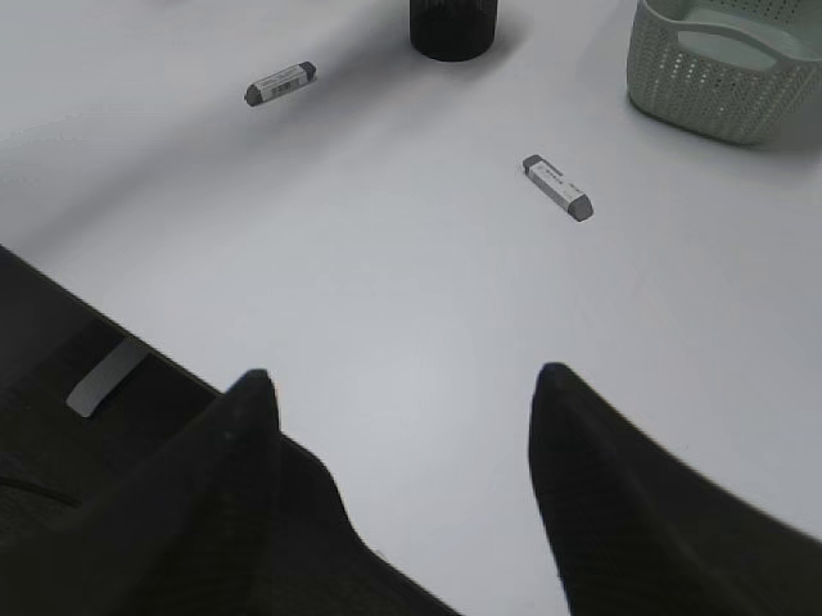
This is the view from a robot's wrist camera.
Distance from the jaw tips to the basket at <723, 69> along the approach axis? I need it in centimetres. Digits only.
35.8
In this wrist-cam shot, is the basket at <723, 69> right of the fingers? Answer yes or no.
yes
